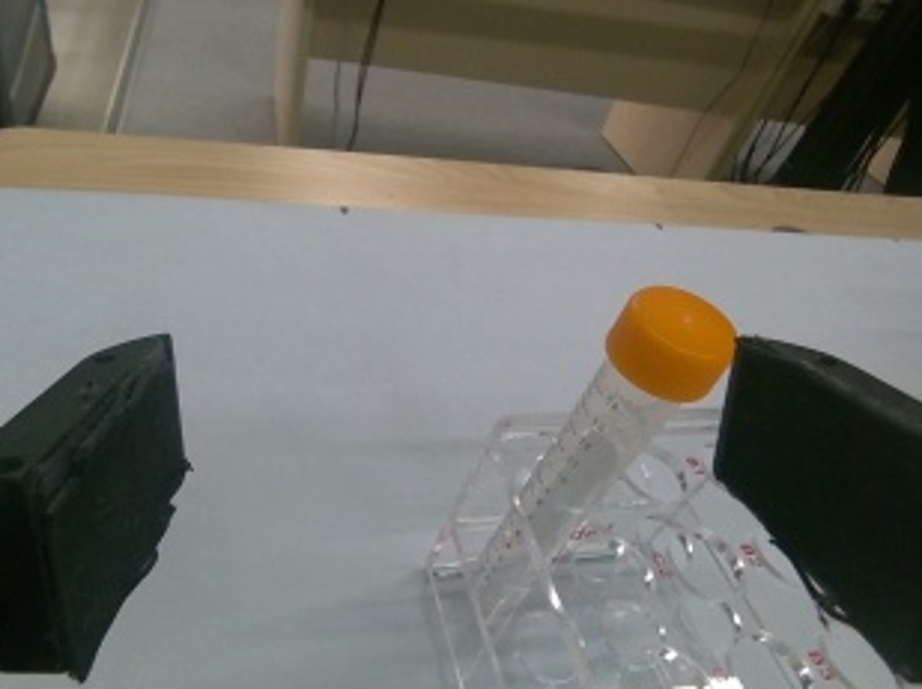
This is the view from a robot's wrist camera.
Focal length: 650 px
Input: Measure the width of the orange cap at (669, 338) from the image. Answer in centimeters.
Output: About 2.0 centimeters
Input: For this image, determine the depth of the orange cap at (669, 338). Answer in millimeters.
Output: About 112 millimeters
